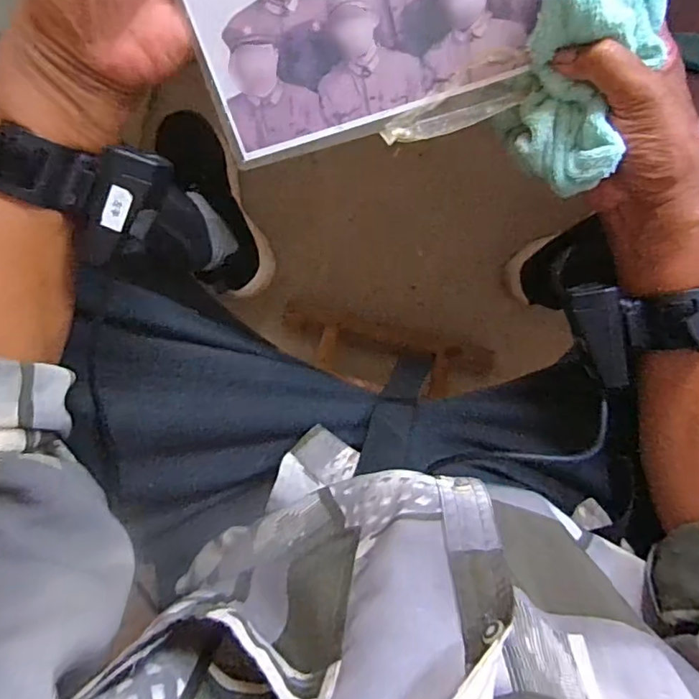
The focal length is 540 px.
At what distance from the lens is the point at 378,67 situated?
30.2cm

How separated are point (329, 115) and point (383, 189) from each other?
1.825ft

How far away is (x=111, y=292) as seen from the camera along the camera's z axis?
0.39m

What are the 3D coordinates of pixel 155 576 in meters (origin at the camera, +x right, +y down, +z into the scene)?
(-0.171, 0.196, 0.526)

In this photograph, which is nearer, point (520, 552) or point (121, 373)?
point (520, 552)

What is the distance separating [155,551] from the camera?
1.731ft

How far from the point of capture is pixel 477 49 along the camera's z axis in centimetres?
30.3

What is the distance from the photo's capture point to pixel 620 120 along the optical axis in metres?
0.30

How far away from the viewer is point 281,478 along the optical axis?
40.8 centimetres

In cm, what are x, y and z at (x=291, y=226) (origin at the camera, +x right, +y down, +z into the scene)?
(-9.3, -20.8, 86.9)

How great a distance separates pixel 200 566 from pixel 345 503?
14.3cm

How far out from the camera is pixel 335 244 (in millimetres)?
879

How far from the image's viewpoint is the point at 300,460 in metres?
0.42

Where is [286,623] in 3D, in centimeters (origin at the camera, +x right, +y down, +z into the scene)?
(-3.1, 13.5, 29.9)

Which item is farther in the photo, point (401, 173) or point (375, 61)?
point (401, 173)

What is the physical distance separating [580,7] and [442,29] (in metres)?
0.08

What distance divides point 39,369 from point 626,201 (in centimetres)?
37.3

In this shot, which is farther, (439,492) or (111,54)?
(439,492)

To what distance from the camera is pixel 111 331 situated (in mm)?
392

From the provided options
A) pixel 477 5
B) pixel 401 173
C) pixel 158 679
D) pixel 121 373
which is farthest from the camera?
pixel 401 173

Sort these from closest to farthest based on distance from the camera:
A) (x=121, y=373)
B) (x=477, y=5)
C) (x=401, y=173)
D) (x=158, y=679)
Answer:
(x=158, y=679), (x=477, y=5), (x=121, y=373), (x=401, y=173)

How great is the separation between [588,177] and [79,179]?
29.8cm

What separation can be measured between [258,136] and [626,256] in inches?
9.91
